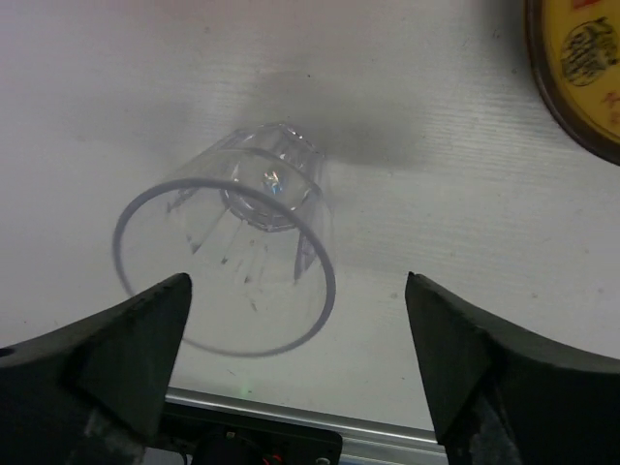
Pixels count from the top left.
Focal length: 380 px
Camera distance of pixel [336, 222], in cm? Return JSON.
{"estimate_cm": 22}
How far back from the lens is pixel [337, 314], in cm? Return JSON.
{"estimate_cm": 26}
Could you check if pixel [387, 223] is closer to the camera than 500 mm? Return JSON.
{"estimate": true}
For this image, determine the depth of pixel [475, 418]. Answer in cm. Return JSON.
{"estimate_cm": 9}
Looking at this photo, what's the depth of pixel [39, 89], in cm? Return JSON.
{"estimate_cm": 20}
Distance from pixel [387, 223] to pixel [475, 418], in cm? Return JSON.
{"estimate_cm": 14}
